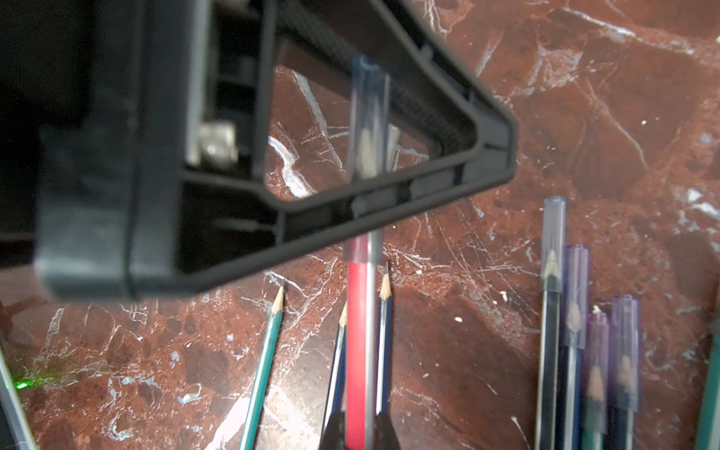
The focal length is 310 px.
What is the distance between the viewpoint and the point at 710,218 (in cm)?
15.1

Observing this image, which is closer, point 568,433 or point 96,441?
point 568,433

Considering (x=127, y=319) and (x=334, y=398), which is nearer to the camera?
(x=334, y=398)

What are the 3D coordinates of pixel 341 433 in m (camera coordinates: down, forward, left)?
(0.051, 0.079, 0.005)

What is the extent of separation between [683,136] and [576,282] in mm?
95

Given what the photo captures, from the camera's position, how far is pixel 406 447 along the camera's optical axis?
146 millimetres

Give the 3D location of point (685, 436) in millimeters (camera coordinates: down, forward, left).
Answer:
(84, 128, -138)

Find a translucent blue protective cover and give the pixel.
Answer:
(368,112)

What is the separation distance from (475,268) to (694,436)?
0.11 metres

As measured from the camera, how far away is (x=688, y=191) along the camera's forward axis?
6.17 inches

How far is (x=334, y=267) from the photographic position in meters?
0.18

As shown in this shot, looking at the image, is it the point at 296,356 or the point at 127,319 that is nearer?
the point at 296,356

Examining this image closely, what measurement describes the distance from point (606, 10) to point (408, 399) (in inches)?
9.46

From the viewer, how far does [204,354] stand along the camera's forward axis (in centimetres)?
18.2

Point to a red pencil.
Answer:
(357, 333)

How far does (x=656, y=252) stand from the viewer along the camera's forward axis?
0.497ft

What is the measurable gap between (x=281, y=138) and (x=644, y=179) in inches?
8.26

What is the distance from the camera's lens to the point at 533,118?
185mm

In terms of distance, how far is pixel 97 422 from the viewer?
0.18m
